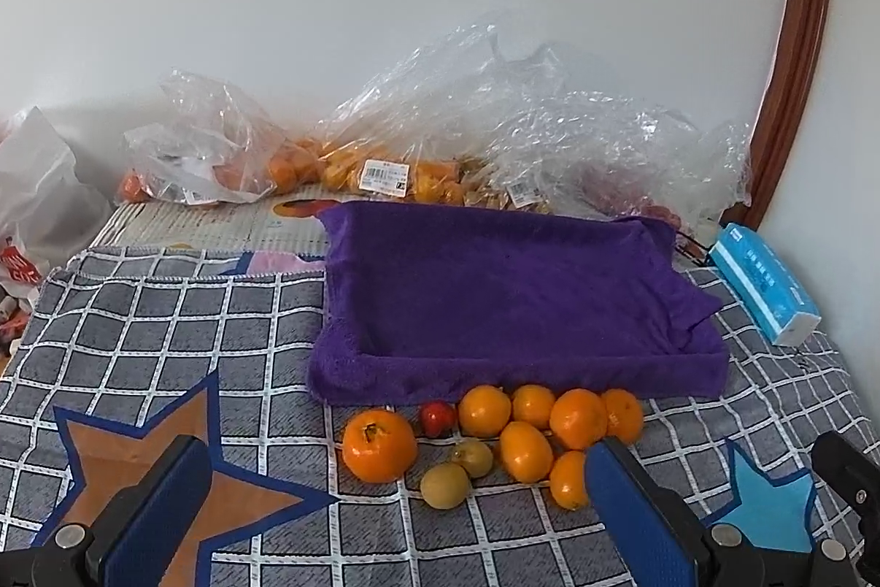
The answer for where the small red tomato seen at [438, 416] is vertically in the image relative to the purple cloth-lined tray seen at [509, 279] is down.
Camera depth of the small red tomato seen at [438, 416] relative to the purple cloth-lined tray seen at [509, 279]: closer.
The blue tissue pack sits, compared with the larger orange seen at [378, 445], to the right in the photo.
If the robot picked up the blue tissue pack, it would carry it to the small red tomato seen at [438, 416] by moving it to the left in the frame.
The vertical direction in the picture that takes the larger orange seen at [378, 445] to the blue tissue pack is up.
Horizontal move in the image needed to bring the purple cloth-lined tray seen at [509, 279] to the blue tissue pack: right.
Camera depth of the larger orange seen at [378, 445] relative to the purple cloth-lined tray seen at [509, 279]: closer.
